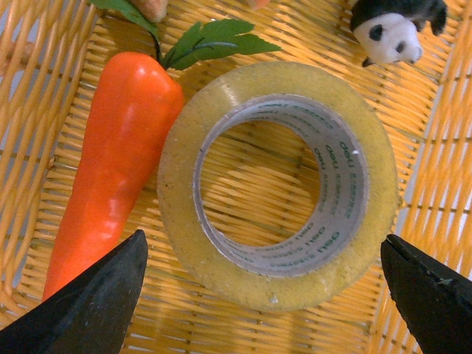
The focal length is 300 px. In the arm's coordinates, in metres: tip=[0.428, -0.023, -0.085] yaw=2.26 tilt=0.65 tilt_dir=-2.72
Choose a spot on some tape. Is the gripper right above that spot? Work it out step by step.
Tape: at (273, 283)
Spot straight below the gripper: (223, 229)
Offset right in the image ~ 0.013 m
Offset up in the image ~ -0.020 m
Image right, in the arm's axes = (cos(yaw), sin(yaw)) = (cos(2.26), sin(2.26)) = (-0.636, 0.772)
Image up, in the arm's axes = (-sin(yaw), cos(yaw)) = (-0.772, -0.636)
Move = offset right * image right + offset up * image up = 0.013 * (-0.636, 0.772) + (-0.020) * (-0.772, -0.636) = (0.007, 0.023) m
New position = tip + move = (0.428, -0.023) + (0.007, 0.023) = (0.435, 0.000) m
Distance to move = sqrt(0.007**2 + 0.023**2) = 0.024 m
Lined up (within 0.02 m)? 0.024 >= 0.02, so no
